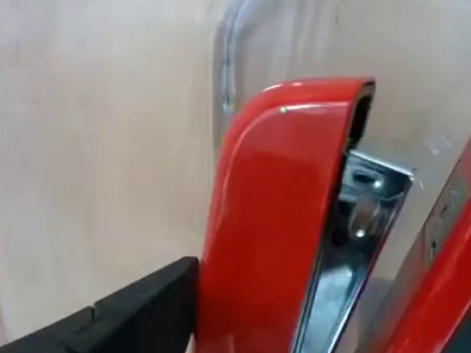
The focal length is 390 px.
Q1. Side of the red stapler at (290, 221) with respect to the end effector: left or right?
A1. The red stapler at (290, 221)? left.

